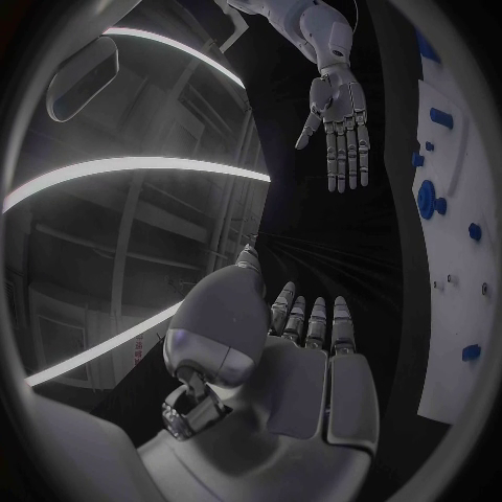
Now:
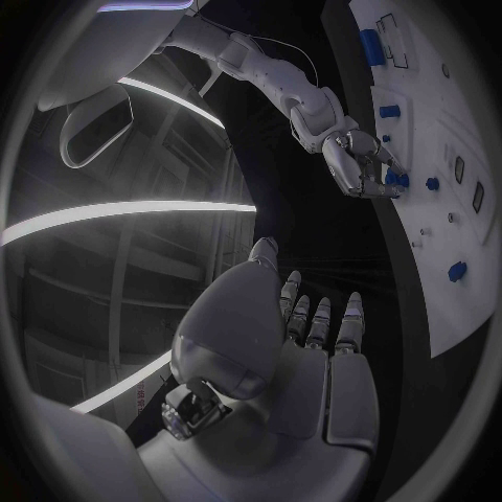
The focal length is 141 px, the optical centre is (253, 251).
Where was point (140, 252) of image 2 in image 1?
[148, 208]
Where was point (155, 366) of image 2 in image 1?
[154, 321]
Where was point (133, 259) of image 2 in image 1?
[140, 215]
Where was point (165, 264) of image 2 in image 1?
[172, 221]
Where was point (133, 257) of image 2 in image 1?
[140, 213]
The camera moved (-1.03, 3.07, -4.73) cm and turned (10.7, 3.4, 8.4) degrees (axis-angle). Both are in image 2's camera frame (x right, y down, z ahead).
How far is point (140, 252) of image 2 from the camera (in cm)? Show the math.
Same point in image 1: (148, 208)
Lens distortion: too large to triangulate
Depth ≈ 157.6 cm
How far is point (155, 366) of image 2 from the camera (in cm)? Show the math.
Same point in image 1: (154, 321)
Lens distortion: too large to triangulate
Depth ≈ 120.7 cm
